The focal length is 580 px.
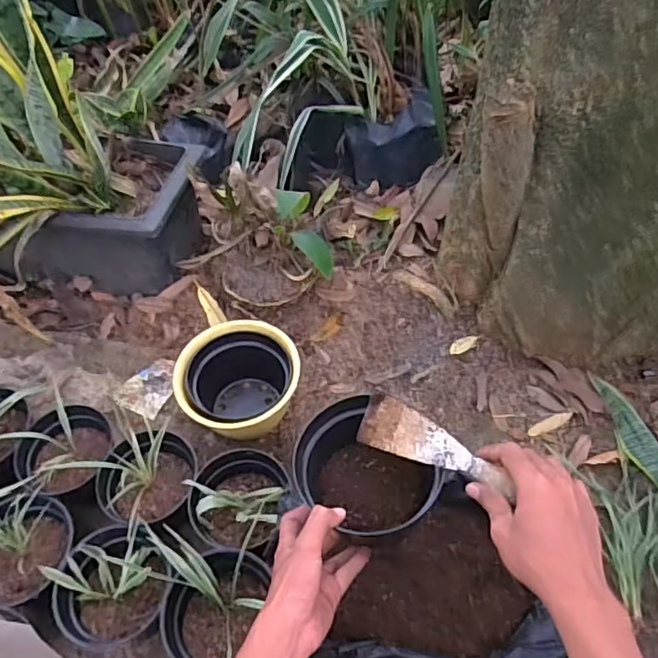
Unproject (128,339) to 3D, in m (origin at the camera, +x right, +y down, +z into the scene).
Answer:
(-0.359, 0.018, 1.045)

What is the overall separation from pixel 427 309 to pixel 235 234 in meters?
0.352

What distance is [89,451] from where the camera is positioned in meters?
0.845

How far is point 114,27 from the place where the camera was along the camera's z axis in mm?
1712

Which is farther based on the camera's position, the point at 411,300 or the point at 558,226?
the point at 411,300

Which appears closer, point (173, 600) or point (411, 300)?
point (173, 600)

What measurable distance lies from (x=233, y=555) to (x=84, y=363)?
1.543ft

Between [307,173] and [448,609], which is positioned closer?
[448,609]

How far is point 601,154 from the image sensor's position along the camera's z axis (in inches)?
26.24

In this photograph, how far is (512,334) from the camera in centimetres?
91.5

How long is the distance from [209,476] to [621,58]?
681 mm

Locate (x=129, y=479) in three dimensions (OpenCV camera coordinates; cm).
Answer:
(-26.7, 20.2, 78.3)

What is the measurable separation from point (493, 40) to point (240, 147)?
18.77 inches

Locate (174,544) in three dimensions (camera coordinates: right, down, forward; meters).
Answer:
(-0.184, 0.258, 0.698)

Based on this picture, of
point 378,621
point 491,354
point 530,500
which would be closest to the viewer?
point 530,500

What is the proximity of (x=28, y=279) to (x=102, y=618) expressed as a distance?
665 millimetres

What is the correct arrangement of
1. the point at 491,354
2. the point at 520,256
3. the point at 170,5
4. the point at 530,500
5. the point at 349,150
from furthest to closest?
the point at 170,5 → the point at 349,150 → the point at 491,354 → the point at 520,256 → the point at 530,500

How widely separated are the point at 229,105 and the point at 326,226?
0.449m

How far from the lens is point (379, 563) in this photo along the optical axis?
759mm

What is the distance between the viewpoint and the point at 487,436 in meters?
0.885

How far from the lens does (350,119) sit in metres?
1.145

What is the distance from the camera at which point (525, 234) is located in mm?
793

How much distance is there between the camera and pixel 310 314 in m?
1.049
